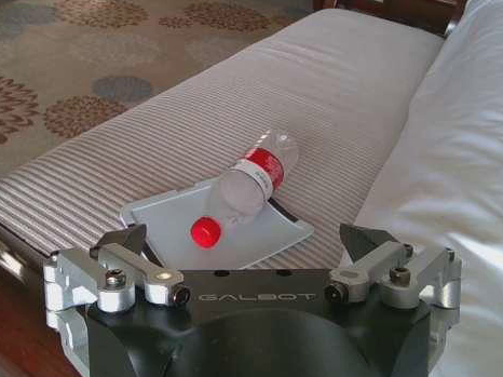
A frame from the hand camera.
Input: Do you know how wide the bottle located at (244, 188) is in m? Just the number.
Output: 0.061
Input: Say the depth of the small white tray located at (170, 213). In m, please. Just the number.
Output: 0.526
